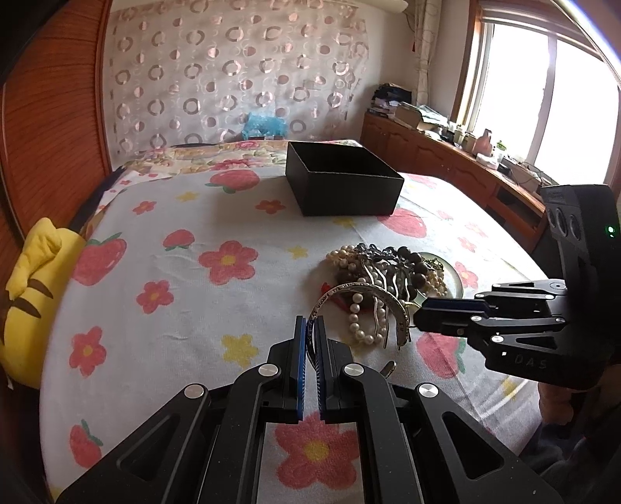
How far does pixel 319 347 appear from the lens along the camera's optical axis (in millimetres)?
94

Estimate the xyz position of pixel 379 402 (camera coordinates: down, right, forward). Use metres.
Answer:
(0.041, 0.021, 0.061)

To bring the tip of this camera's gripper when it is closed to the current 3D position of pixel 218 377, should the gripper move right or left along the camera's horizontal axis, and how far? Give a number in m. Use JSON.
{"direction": "left", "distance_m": 0.058}

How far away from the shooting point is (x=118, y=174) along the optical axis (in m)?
0.794

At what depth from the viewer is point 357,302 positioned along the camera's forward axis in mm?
181

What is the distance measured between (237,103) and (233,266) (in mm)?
2009

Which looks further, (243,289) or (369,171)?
(369,171)

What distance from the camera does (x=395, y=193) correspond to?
280 mm

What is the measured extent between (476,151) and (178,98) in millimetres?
2298

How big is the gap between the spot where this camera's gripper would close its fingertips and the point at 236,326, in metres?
0.063

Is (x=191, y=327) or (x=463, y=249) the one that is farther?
(x=463, y=249)

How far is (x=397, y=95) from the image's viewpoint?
1666 mm

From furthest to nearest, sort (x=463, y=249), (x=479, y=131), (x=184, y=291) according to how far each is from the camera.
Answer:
(x=479, y=131)
(x=463, y=249)
(x=184, y=291)

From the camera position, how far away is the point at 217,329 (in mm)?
157

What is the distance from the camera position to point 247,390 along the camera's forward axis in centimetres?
6.7

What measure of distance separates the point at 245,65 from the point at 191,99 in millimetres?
521

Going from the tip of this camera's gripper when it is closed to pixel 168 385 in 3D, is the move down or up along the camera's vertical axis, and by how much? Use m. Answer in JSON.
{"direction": "down", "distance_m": 0.044}

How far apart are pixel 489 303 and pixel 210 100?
213.7 centimetres

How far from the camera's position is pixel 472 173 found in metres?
1.121

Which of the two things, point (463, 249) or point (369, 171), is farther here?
point (369, 171)

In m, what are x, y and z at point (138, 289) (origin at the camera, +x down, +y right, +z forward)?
(0.023, -0.149, 0.168)

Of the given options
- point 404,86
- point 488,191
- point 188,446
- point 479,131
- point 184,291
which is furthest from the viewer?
point 404,86

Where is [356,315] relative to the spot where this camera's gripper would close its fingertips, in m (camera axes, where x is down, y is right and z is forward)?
(0.005, 0.036, 0.049)

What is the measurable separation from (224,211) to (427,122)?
5.913ft

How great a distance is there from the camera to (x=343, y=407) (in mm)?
65

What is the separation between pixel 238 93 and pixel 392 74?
4.857ft

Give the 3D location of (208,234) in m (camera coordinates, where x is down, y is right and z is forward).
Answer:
(-0.031, -0.106, 0.232)
